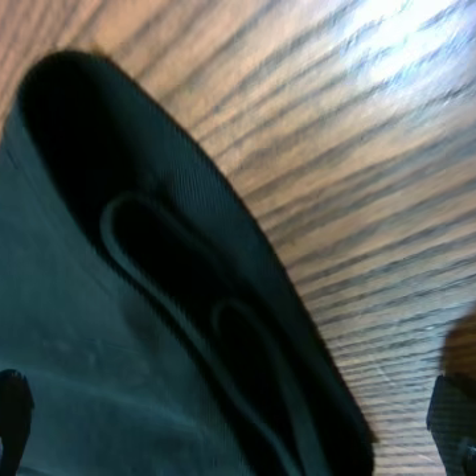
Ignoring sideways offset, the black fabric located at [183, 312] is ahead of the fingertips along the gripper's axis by 3.0 centimeters.
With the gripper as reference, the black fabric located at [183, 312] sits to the left.
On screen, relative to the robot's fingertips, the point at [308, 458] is lower.
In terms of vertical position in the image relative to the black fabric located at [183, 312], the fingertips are further down.
